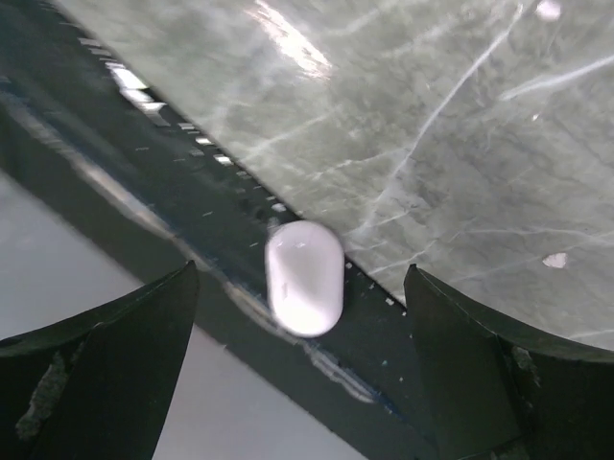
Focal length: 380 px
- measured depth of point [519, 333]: 3 inches.
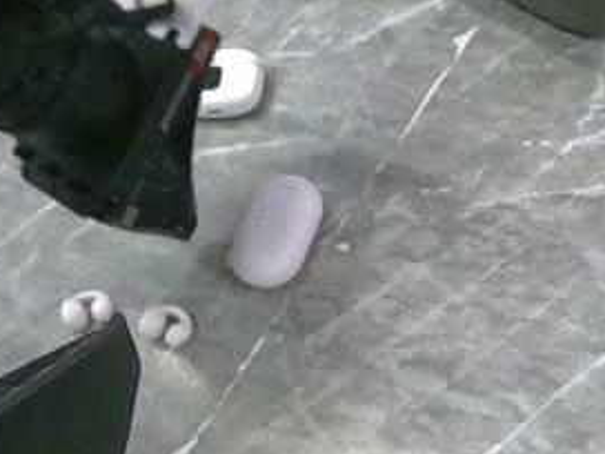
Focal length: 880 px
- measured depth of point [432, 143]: 20 inches.
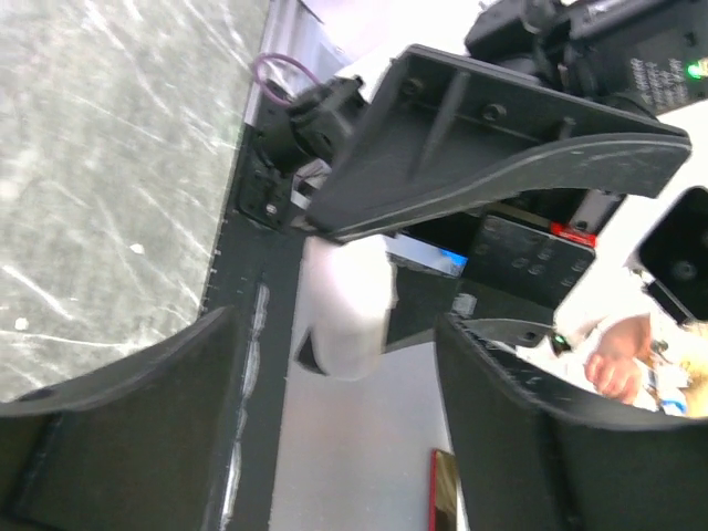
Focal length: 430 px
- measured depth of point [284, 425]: 18 inches.
